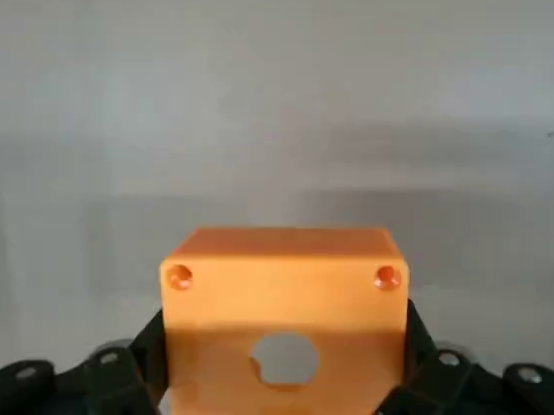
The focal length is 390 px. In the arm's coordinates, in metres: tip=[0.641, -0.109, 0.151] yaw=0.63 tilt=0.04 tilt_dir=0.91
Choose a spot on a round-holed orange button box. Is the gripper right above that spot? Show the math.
Round-holed orange button box: pixel (284, 314)
Spot straight below the gripper: (298, 224)
Error right in the image ≈ -0.002 m
Error up in the image ≈ 0.015 m, after correcting for the viewing angle (in raw pixels, the point is below the landing spot)
Image right, in the arm's axes = (cos(yaw), sin(yaw)) = (cos(0.63), sin(0.63)) = (0.808, 0.589)
Image up, in the arm's axes = (-sin(yaw), cos(yaw)) = (-0.589, 0.808)
Move = error right × image right + error up × image up = -0.002 × (0.808, 0.589) + 0.015 × (-0.589, 0.808) = (-0.010, 0.011) m
Goal = tip + move = (0.641, -0.109) + (-0.010, 0.011) = (0.631, -0.098) m
Length of the move = √((-0.010)² + 0.011²) = 0.015 m
Lined up (within 0.02 m)? 0.015 < 0.02, so yes
